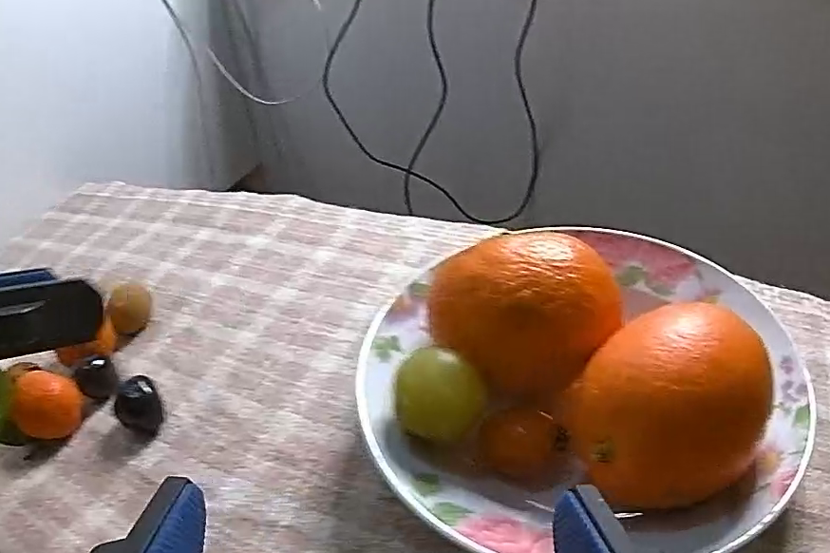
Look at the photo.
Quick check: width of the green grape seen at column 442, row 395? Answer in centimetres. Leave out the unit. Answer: 3.1
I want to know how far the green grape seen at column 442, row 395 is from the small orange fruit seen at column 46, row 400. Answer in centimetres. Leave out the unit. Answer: 18.6
